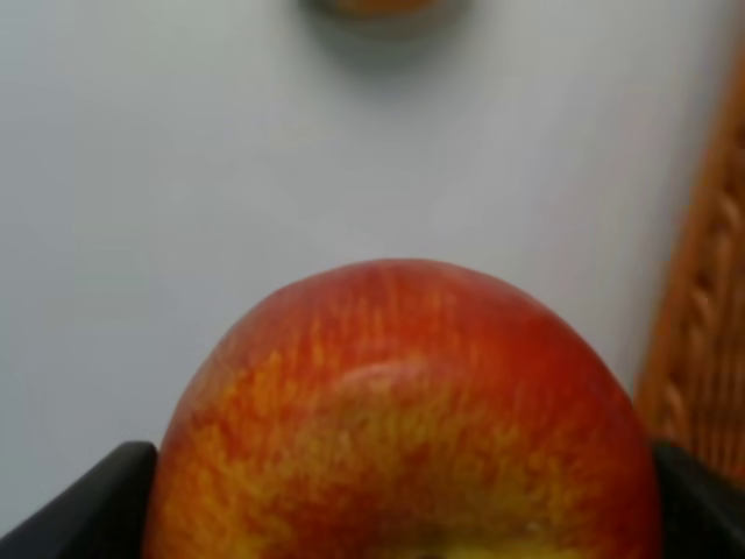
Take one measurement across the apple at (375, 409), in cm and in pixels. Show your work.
True size ≈ 6.3 cm
Endpoints: (177, 409), (631, 409)
Apparent size = 631 - 177 = 454 px
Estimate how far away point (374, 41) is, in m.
0.234
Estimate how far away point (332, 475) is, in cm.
8.5
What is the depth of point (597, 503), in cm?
9.0
